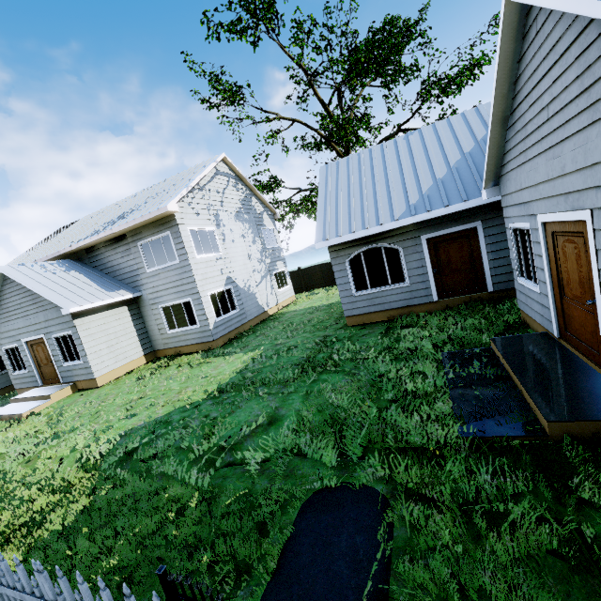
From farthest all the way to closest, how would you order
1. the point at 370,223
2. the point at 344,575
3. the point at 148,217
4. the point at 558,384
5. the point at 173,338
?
the point at 173,338 > the point at 148,217 > the point at 370,223 > the point at 558,384 > the point at 344,575

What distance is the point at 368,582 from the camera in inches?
110

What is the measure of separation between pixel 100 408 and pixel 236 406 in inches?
226

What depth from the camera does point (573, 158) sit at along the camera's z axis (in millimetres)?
3828

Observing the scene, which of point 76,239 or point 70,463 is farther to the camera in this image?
point 76,239

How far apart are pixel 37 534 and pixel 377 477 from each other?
5444mm

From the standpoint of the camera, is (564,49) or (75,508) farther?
(75,508)

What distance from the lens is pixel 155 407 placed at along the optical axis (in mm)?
8570

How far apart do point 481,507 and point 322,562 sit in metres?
1.82

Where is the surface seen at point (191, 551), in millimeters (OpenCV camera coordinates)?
(-1398, 3210, 3840)

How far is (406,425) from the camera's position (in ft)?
15.4

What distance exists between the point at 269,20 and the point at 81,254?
13578mm

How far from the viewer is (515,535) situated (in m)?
2.88

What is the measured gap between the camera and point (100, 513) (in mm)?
5160

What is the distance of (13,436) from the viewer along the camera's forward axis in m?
9.47

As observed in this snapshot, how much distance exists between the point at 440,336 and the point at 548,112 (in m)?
5.02

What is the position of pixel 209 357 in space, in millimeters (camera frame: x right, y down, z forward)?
(-3781, 2371, 12539)

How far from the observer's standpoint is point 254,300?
17.3 metres

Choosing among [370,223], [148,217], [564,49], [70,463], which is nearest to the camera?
[564,49]

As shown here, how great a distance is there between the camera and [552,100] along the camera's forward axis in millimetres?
4086

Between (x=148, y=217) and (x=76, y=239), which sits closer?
(x=148, y=217)

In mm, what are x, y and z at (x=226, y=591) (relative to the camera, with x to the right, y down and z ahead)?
(-781, 3079, 3184)

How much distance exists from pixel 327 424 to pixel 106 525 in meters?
3.92
